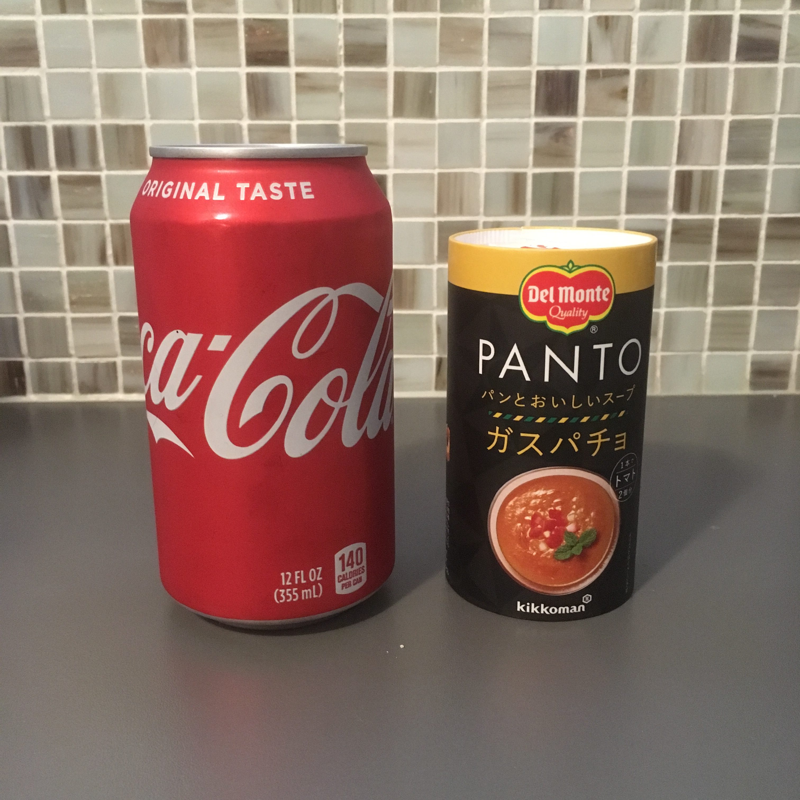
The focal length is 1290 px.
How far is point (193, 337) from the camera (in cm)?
32.1
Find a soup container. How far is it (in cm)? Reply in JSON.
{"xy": [545, 417], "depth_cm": 33.4}
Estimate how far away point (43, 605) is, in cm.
36.1
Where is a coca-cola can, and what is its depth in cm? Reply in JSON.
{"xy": [266, 377], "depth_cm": 32.1}
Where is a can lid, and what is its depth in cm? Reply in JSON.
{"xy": [258, 150], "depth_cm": 31.1}
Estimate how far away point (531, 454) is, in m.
0.338
